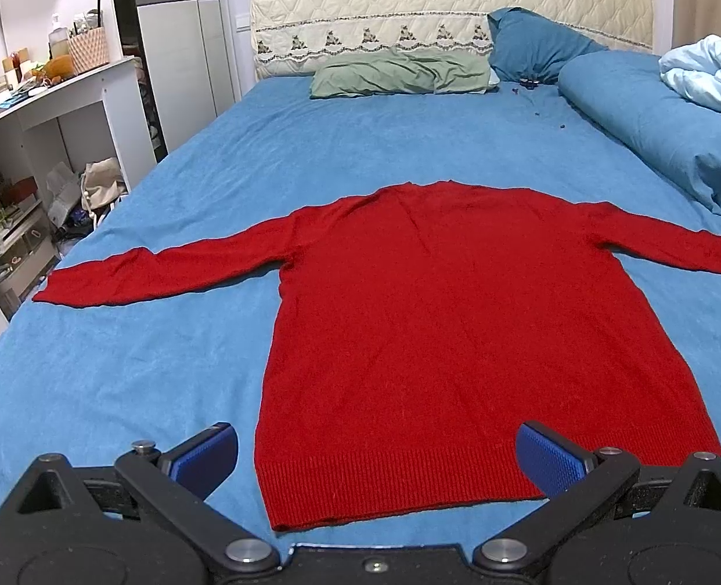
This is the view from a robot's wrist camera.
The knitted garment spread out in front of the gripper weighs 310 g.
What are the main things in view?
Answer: a red sweater, a bed, pillows, a rolled duvet, a white desk and a gripper
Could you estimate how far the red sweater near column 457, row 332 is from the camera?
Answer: Estimated at 411 millimetres.
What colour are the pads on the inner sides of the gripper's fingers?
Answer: blue
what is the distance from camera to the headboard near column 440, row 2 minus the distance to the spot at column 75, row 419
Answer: Depth difference is 1105 millimetres.
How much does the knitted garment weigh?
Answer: 310 g
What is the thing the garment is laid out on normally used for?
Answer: sleeping on
